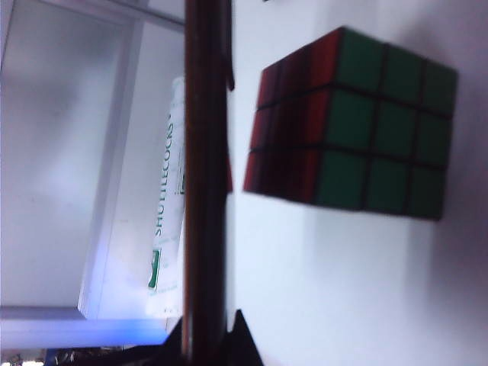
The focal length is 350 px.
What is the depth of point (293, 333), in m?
0.214
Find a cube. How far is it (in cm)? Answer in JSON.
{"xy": [351, 131], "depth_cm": 11.0}
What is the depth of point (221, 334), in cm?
8.3
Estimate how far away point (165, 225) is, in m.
0.553
